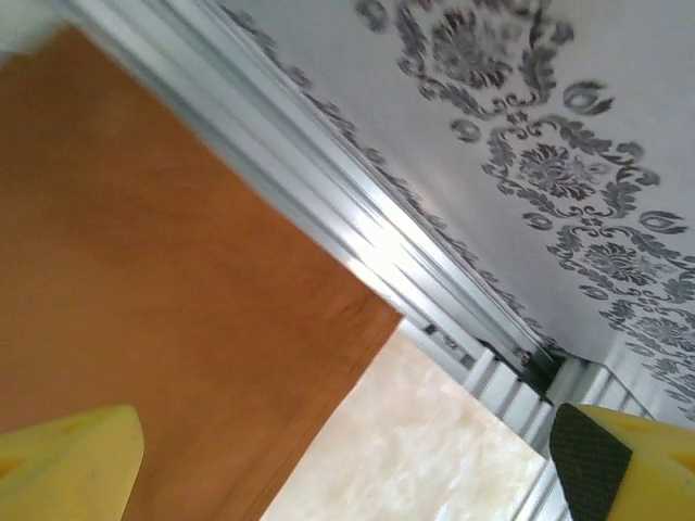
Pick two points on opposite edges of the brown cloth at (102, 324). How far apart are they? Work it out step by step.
True size ≈ 12.8 cm
Edges: (14, 427), (233, 173)
Apparent size = √((233 - 14)² + (427 - 173)²) = 335 px
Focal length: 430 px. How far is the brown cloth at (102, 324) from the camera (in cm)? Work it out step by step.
Depth = focal length · true size / apparent size = 430 · 12.8 / 335 = 16.4 cm
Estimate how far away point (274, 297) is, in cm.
19.6
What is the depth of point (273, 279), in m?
0.195
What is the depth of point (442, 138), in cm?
19.7
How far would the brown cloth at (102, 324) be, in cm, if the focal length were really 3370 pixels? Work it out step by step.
Depth = focal length · true size / apparent size = 3370 · 12.8 / 335 = 128.8 cm
